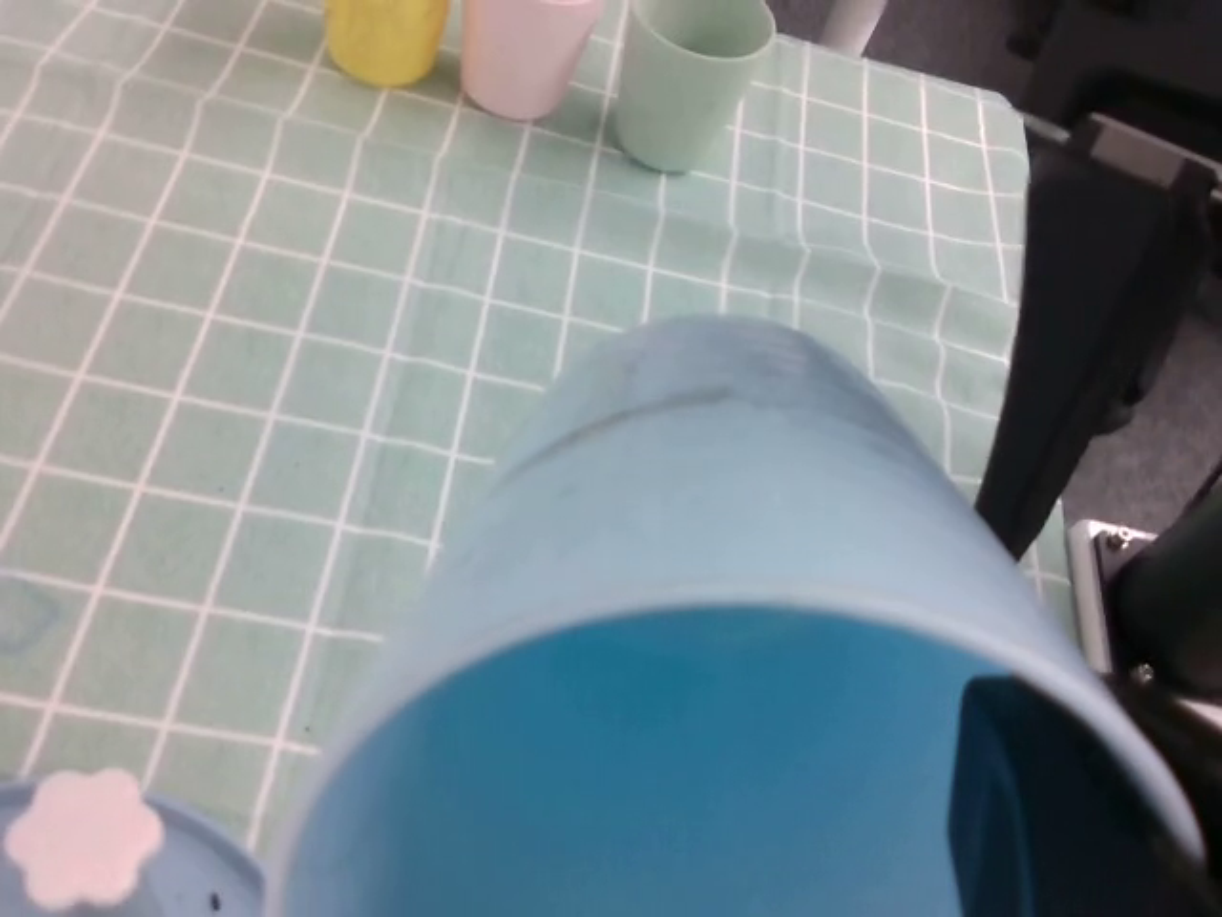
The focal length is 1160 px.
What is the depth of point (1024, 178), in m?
0.740
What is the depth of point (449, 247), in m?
0.580
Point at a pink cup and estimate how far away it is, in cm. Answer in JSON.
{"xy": [522, 52], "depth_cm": 60.7}
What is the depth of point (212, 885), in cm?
38.5
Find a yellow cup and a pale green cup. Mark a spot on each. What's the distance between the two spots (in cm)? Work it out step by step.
Yellow cup: pixel (386, 37), depth ≈ 60.4 cm
Pale green cup: pixel (695, 79), depth ≈ 59.8 cm
Offset across the image ≈ 16.1 cm
Depth offset = 60.4 - 59.8 = 0.6 cm
Distance = √(offset across the image² + depth offset²) = √(16.1² + 0.6²) = 16.1 cm
